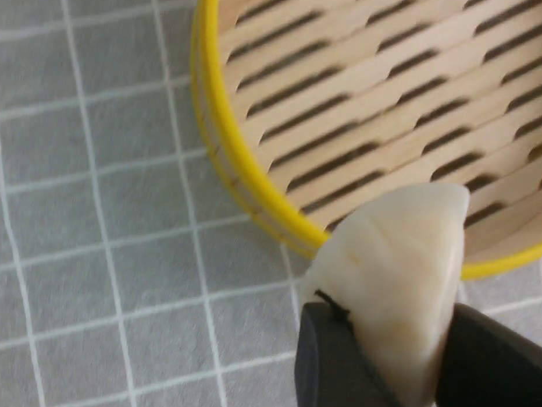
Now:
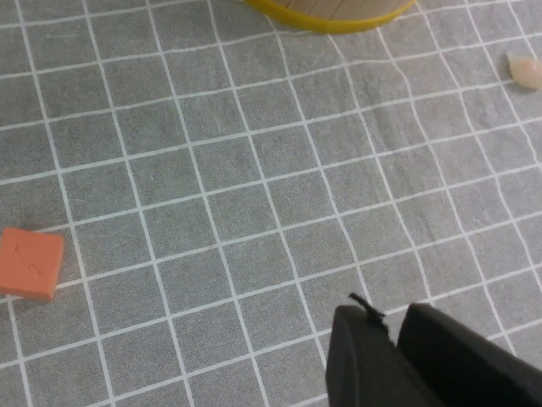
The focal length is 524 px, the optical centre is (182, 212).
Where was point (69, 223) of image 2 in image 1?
out of view
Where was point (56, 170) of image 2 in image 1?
out of view
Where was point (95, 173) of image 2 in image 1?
out of view
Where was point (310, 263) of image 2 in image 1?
out of view
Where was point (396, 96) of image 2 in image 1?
hidden
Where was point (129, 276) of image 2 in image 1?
out of view
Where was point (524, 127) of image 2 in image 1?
out of view
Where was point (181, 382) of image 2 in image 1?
out of view
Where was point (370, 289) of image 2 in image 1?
out of view
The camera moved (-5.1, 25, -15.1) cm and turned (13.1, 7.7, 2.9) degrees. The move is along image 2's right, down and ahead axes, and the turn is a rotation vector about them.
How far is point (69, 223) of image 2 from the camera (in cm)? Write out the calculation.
Same point in image 1: out of view, so can't triangulate
Depth by eye ≈ 36.0 cm
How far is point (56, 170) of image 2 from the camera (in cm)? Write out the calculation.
Same point in image 1: out of view, so can't triangulate
Depth by eye ≈ 37.0 cm
